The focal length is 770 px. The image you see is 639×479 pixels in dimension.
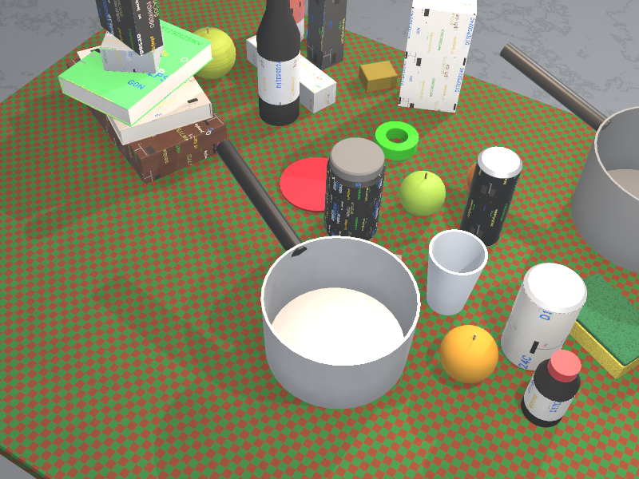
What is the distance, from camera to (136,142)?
1.029 meters

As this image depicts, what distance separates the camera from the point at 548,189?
1.064 m

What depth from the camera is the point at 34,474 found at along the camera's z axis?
79.4 centimetres

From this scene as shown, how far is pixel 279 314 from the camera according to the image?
35.82 inches

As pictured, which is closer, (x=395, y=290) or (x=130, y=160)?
(x=395, y=290)

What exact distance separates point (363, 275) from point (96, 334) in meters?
0.318

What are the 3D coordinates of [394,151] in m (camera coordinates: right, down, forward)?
(0.106, -0.124, 1.080)

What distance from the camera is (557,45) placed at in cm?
240.0

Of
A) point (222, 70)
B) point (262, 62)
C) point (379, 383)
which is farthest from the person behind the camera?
point (222, 70)

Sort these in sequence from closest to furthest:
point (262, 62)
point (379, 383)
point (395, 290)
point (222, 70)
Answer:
1. point (379, 383)
2. point (395, 290)
3. point (262, 62)
4. point (222, 70)

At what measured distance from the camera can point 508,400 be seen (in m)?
0.850

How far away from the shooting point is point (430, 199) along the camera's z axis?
0.985 metres

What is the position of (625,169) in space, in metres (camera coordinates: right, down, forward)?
(0.434, -0.099, 1.089)

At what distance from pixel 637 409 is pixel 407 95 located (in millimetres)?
550

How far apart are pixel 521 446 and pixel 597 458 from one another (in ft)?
0.260

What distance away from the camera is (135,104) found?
1.001 m

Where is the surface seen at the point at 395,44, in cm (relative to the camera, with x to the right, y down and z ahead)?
(23.6, -60.5, 237.5)

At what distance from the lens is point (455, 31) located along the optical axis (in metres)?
1.056

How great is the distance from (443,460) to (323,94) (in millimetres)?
572

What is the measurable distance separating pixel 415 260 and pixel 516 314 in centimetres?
17.8

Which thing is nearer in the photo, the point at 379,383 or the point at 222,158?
the point at 379,383

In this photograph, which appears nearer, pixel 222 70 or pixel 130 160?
pixel 130 160

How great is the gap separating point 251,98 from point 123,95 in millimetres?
226
